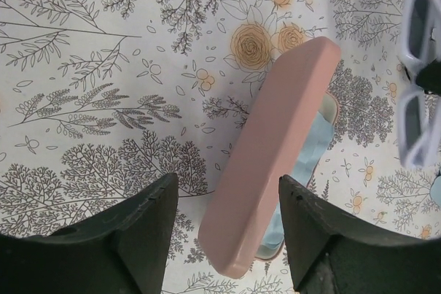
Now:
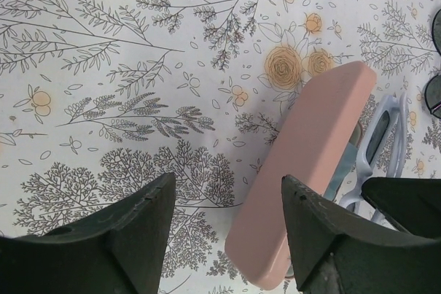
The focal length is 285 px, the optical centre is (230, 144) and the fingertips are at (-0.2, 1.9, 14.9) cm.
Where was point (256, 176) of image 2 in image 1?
[228, 162]
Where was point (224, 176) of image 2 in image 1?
[195, 164]
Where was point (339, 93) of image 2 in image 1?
[302, 72]
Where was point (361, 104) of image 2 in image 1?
[325, 82]
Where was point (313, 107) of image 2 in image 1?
[278, 88]
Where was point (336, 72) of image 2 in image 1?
[300, 49]
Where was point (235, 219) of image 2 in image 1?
[208, 207]
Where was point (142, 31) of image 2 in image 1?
[92, 18]
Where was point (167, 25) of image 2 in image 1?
[119, 9]
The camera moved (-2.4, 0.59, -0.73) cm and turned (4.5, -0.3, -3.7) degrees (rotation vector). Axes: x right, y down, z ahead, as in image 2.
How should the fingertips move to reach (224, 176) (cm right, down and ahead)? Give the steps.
In image 1: (195, 164)
Lens distortion: small
Without the rotation = (195, 164) rotated by (-4.5, 0.3, 3.7) degrees = (194, 184)
Parallax in x = 194 - 224 = -30 px
Pixels from centre = 194 - 230 = -36 px
Depth = (focal length * move right - pixels from centre * move ahead) / parallax = (285 * (-2.4) - (-36) * (-0.73)) / (-30) = (-684 - 26.28) / (-30) = -710.28 / (-30) = 23.7 cm
Right of the camera = (x - centre x) * depth / focal length = (224 - 230) * 23.7 / 285 = -0.5 cm
Down from the camera = (y - centre y) * depth / focal length = (176 - 144) * 23.7 / 285 = 2.7 cm
From the fingertips = (right, down, depth) - fingertips = (-0.5, 2.7, 23.7) - (-0.2, 1.9, 14.9) = (-0.3, 0.8, 8.8) cm
If I closed now, would that point be between the fingertips? no
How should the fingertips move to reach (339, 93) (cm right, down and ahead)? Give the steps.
In image 1: (302, 72)
Lens distortion: small
Without the rotation = (302, 72) rotated by (-4.5, 0.3, 3.7) degrees = (306, 100)
Parallax in x = 306 - 339 = -33 px
Pixels from centre = 306 - 230 = 76 px
Depth = (focal length * move right - pixels from centre * move ahead) / parallax = (285 * (-2.4) - 76 * (-0.73)) / (-33) = (-684 - (-55.48)) / (-33) = -628.52 / (-33) = 19.0 cm
Right of the camera = (x - centre x) * depth / focal length = (339 - 230) * 19.0 / 285 = 7.3 cm
Down from the camera = (y - centre y) * depth / focal length = (93 - 144) * 19.0 / 285 = -3.4 cm
From the fingertips = (right, down, depth) - fingertips = (7.3, -3.4, 19.0) - (-0.2, 1.9, 14.9) = (7.5, -5.3, 4.1) cm
If I closed now, would that point be between the fingertips? no
